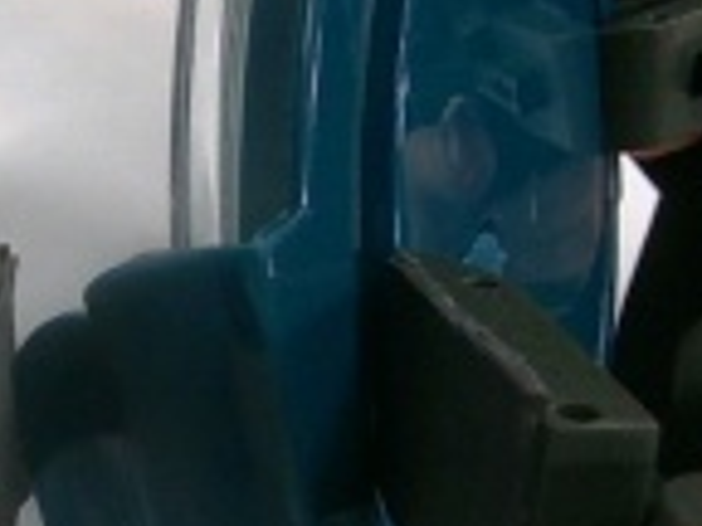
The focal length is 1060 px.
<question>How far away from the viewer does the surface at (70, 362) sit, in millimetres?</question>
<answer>109 mm.</answer>
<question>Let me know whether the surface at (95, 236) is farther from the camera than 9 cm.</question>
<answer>Yes.</answer>
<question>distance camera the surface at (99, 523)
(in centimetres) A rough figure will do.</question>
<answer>12 cm.</answer>
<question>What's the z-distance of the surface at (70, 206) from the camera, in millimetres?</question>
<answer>128 mm.</answer>
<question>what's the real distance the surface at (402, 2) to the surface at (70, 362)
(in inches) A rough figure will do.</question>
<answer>2 in.</answer>
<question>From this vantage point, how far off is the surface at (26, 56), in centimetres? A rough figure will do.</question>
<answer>14 cm.</answer>
